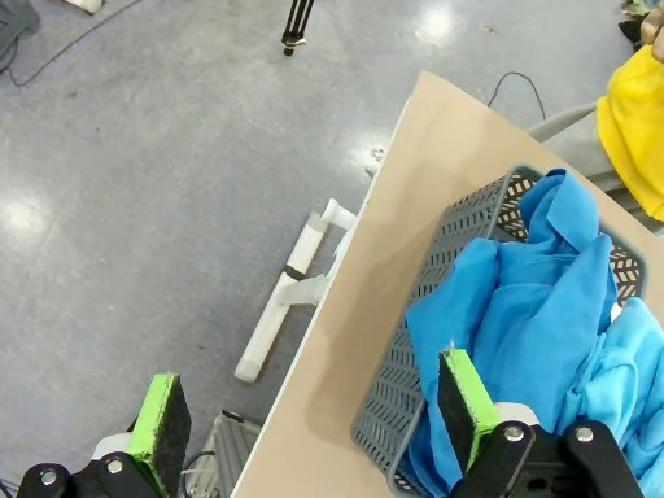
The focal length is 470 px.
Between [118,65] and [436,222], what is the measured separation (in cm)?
121.0

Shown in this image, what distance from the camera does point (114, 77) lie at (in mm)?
1259

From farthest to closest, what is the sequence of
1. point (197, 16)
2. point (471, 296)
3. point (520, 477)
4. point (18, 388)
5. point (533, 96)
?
point (533, 96) → point (197, 16) → point (18, 388) → point (471, 296) → point (520, 477)

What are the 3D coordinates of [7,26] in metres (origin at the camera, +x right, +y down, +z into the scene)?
(-0.988, -0.668, 1.063)

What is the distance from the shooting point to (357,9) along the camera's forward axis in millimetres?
1503

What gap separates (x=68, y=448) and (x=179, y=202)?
2.603 feet

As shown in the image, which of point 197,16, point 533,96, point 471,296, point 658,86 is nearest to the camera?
point 471,296

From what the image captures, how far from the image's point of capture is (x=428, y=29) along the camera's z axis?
157.3cm

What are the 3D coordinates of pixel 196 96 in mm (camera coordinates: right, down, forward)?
(-408, -458, 1322)

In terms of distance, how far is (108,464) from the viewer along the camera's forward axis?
0.091 m

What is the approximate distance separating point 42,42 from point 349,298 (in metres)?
1.395

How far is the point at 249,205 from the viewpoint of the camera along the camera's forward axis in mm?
1331

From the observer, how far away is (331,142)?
142.0cm

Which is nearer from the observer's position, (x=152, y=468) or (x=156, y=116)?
(x=152, y=468)

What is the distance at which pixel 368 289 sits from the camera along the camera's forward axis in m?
0.472

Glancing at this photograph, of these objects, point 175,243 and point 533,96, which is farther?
point 533,96

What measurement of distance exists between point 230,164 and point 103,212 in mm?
396

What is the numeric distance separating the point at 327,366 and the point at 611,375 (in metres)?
0.271

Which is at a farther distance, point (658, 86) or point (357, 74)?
point (357, 74)

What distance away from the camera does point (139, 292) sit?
122.2cm

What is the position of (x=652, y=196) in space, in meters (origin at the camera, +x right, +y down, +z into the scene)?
(0.590, -0.090, 0.716)

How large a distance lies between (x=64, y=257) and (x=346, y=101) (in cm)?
98.4

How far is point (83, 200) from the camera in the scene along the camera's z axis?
1.203 m
